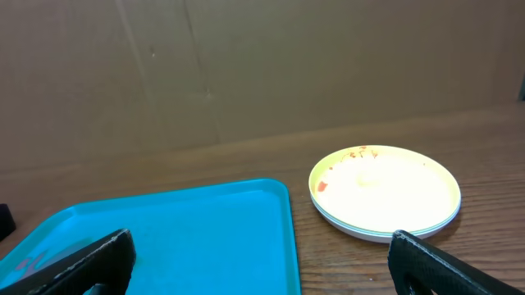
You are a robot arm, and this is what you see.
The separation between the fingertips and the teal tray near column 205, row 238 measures 29 centimetres.
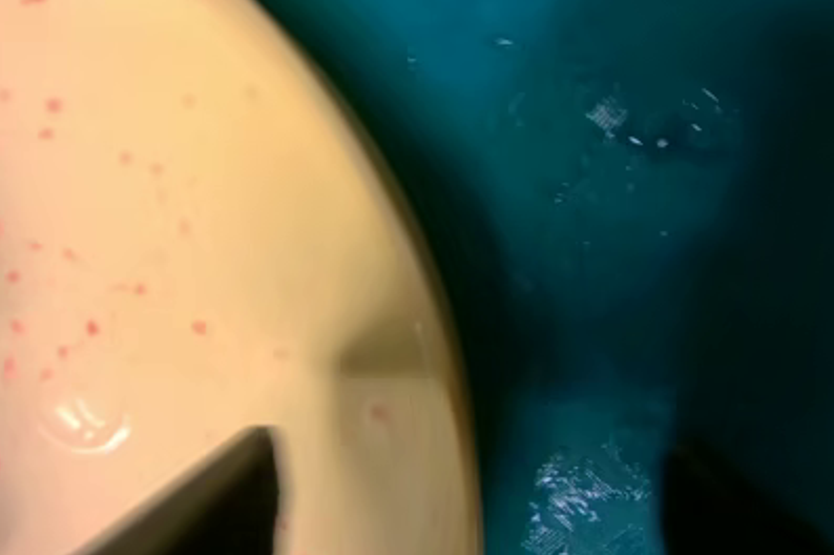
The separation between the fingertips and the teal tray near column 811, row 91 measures 7 centimetres.
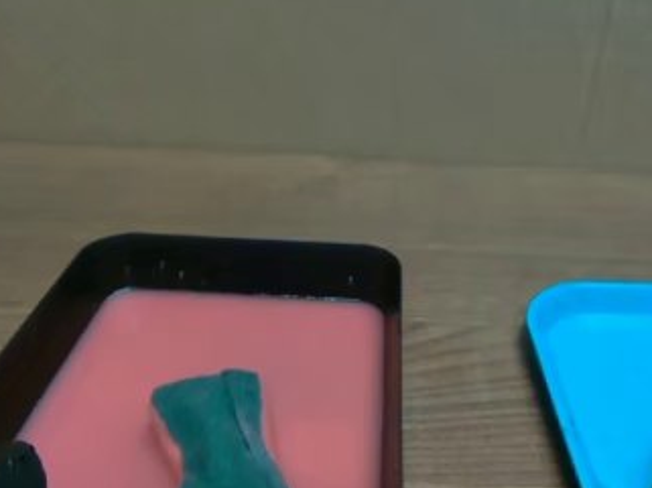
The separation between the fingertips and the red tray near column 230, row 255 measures 32 centimetres.
